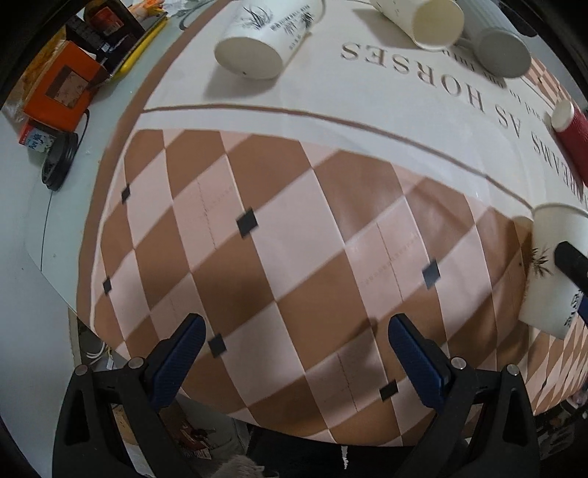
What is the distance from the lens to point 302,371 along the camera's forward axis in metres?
0.128

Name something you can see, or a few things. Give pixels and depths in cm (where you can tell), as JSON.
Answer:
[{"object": "cream cup", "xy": [422, 18]}, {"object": "red cup", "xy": [573, 135]}, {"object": "orange box", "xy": [61, 88]}, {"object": "checked cloth", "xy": [279, 235], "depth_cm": 13.6}, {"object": "grey mug", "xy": [495, 44]}, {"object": "printed white cup", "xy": [268, 40]}]

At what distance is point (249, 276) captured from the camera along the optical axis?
0.136 meters

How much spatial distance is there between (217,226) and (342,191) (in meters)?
0.082

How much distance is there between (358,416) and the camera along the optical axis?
122 mm

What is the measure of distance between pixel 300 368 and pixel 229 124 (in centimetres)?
17.8

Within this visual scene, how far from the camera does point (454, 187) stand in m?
0.128

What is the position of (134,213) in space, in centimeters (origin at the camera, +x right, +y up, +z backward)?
(-13.1, 2.8, -14.9)

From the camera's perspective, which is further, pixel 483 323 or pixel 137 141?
pixel 137 141

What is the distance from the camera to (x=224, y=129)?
0.481ft

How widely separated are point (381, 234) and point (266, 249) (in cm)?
7.0

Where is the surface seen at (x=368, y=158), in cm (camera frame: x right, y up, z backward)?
(4.8, 5.8, -13.5)

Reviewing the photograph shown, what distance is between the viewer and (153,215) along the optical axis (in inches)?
5.76

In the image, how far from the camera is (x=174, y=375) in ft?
0.232

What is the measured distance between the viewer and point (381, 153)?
13.5cm

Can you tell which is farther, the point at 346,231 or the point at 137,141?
the point at 137,141

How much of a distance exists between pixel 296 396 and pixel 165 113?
0.254 meters
